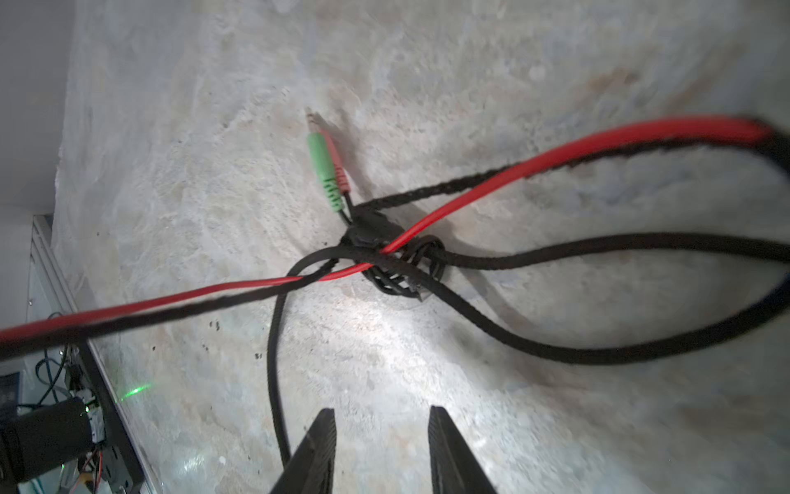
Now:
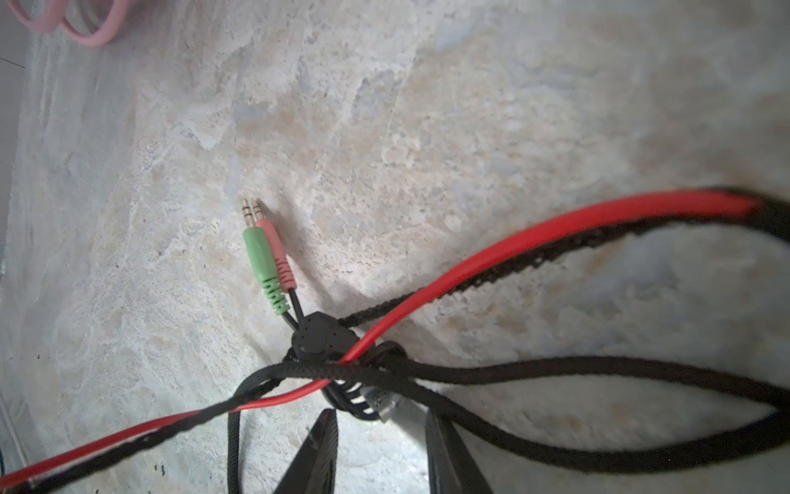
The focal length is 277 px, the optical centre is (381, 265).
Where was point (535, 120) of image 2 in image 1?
out of view
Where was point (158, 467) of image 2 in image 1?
[213, 323]
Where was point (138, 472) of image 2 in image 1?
[193, 329]
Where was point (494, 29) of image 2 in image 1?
out of view
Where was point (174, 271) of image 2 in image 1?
[239, 143]
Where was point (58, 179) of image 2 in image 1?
[119, 57]
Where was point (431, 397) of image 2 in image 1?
moved
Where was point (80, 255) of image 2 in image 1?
[141, 133]
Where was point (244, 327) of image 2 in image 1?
[308, 191]
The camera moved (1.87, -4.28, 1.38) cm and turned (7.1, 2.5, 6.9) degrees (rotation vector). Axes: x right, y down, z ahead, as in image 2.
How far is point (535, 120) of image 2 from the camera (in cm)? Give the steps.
Match in image 1: out of view, so can't triangulate
Estimated depth ≈ 8.1 cm
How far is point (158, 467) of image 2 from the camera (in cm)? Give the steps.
Match in image 1: (213, 323)
Lens distortion: small, but non-square pixels can throw off triangulation
Estimated depth ≈ 18.3 cm
